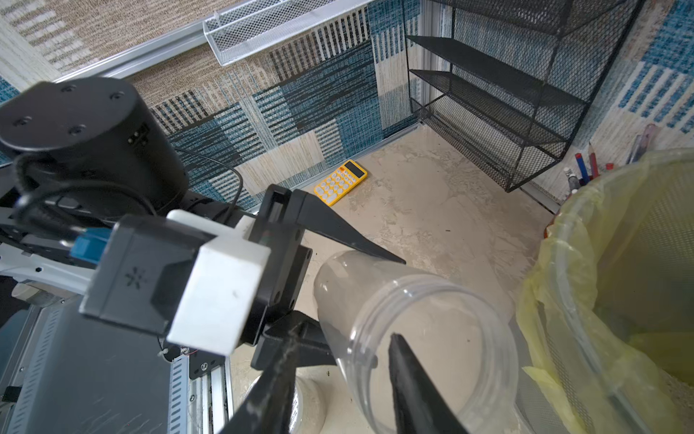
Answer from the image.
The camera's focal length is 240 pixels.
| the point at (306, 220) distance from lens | 6.3 inches |
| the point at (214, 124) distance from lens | 23.4 inches |
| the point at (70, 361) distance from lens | 22.8 inches |
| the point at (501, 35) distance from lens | 18.8 inches |
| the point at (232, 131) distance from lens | 24.4 inches |
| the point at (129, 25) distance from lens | 16.9 inches |
